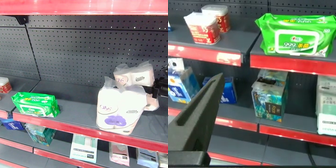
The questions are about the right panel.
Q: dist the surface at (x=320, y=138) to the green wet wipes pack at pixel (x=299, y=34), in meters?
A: 0.488m
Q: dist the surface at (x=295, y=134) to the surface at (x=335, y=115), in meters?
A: 0.201m
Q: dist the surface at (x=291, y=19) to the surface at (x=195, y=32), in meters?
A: 0.299m
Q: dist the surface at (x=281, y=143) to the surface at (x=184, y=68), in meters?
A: 0.726m
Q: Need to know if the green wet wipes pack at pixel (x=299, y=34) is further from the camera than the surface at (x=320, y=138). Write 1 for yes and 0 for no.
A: 0
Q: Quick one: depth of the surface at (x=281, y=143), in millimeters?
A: 990mm
